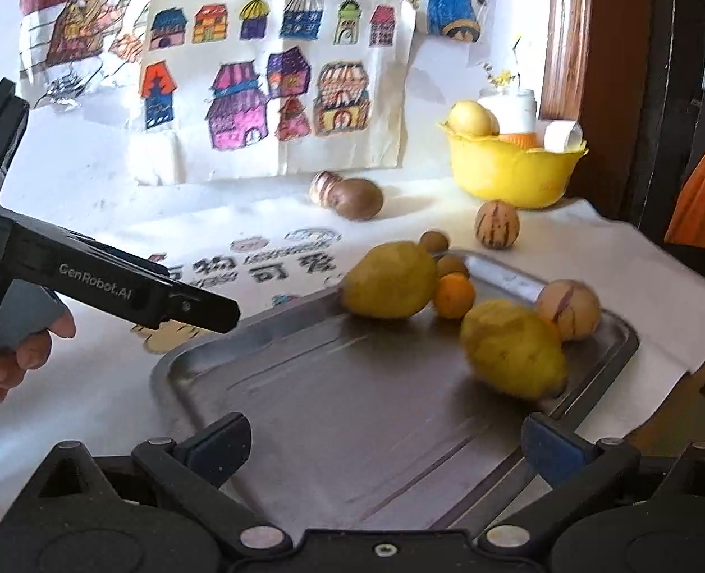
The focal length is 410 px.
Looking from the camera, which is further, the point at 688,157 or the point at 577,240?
the point at 688,157

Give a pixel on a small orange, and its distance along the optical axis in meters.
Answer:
(453, 293), 0.295 meters

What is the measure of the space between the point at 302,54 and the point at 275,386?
0.424 meters

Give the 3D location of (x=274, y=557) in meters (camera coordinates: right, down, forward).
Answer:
(-0.012, 0.038, 0.050)

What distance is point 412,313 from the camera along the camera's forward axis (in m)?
0.293

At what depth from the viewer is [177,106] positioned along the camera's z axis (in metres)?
0.443

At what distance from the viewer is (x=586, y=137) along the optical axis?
1.874ft

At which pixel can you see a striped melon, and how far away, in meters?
(570,308), 0.263 meters

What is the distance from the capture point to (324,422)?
0.726 ft

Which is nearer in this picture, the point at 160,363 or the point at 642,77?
the point at 160,363

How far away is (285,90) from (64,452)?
19.83 inches

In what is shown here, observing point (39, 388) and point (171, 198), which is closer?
point (39, 388)

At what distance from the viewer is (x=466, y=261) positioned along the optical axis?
1.260 ft

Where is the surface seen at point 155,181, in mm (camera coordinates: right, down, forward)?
(-235, -127, 451)

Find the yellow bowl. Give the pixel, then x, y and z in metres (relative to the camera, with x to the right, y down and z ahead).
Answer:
(512,169), at (0.197, -0.150, 0.487)

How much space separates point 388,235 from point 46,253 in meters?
0.354

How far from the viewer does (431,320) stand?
0.307 m

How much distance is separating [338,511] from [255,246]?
304 mm

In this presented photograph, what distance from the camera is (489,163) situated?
49.7 cm

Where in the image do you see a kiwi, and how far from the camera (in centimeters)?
[357,198], 46.3 centimeters

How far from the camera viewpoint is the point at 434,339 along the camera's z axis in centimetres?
28.7
